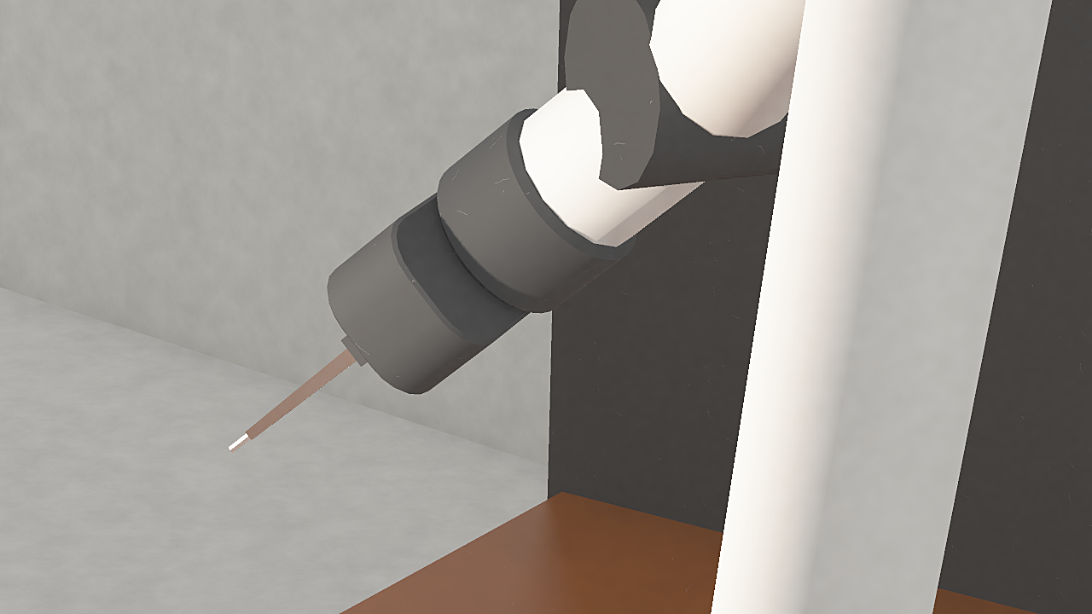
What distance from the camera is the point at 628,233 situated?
1101mm

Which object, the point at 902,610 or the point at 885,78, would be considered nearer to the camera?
the point at 885,78

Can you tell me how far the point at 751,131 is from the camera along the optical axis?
1040 mm

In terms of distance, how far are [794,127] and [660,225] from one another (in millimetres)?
1305

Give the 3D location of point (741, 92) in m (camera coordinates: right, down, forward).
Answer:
(0.063, -0.069, 0.979)

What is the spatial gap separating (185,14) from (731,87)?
13.611 ft

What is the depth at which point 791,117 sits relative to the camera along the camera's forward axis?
735mm

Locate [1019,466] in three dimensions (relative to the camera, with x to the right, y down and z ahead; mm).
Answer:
(300, 101, 1935)

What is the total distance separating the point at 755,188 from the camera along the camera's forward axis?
6.531 feet

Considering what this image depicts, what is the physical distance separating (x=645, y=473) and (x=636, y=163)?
105.9 centimetres

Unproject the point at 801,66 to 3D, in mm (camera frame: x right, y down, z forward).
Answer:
(61, -57, 727)

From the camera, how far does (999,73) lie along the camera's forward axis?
70.8 centimetres

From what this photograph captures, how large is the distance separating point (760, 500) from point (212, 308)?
444.6cm

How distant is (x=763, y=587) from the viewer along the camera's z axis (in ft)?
2.553

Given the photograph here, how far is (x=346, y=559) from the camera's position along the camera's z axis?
14.324 feet

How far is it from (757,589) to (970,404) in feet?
0.238

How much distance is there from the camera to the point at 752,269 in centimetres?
200.7

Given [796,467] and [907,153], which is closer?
[907,153]

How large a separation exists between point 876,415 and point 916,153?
0.071 meters

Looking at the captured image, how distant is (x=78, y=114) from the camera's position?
5288 mm

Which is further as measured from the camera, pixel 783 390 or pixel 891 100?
pixel 783 390
